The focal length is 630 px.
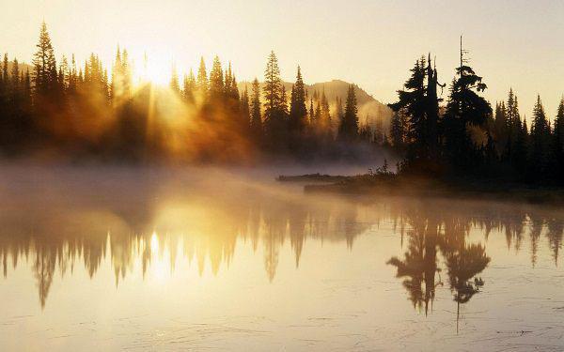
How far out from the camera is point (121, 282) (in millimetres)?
14078

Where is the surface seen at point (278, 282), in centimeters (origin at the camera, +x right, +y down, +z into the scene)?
(-7, 240, 1416)

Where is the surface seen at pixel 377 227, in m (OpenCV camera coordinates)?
(3.74, 2.03, 24.53)

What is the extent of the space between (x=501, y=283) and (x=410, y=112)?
4115cm

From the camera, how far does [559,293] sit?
12859mm

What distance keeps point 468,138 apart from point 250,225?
30493 mm

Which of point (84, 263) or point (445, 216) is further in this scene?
point (445, 216)

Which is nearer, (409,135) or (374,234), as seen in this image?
(374,234)

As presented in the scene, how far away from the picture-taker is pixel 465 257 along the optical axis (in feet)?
57.2

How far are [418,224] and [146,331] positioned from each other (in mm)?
16789

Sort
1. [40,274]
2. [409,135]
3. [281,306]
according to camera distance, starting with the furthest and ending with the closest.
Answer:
1. [409,135]
2. [40,274]
3. [281,306]

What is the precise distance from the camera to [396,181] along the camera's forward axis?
45.2 metres

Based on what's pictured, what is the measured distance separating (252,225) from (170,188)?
102 feet

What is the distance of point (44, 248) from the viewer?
60.4ft

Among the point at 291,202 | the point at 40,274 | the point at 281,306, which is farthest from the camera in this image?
the point at 291,202

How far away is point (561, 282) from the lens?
13984mm

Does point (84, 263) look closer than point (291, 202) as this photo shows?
Yes

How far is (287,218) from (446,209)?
873cm

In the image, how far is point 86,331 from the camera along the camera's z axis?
1023cm

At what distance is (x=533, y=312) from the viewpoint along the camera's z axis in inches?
449

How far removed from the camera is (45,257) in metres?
17.0

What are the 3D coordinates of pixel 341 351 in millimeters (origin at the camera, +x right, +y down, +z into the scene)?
(874, 2575, 9172)

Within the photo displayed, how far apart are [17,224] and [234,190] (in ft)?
96.9
